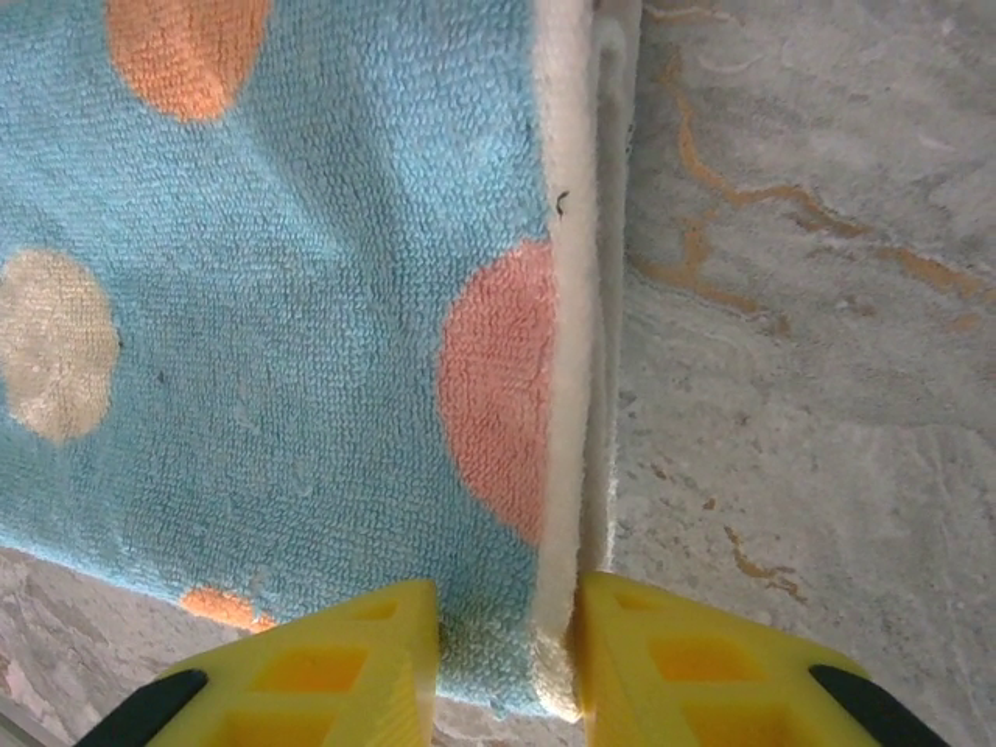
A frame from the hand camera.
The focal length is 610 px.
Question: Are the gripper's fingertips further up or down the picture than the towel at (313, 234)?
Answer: The gripper's fingertips are further down in the picture.

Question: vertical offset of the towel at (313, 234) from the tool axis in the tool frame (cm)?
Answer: Shift 5.0 cm up.

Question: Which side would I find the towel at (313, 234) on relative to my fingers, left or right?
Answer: left

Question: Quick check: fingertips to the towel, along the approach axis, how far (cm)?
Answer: The towel is 3.0 cm ahead.

